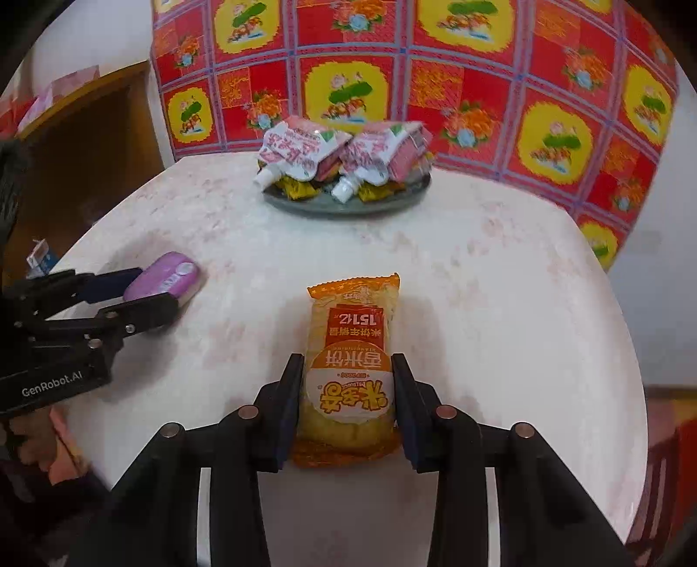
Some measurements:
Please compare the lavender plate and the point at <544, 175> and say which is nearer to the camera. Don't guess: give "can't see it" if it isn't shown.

can't see it

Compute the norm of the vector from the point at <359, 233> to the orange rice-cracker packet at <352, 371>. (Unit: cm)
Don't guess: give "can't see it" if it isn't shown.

12.6 cm or so.

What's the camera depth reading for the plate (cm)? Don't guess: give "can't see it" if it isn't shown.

It's roughly 20.0 cm from the lens.

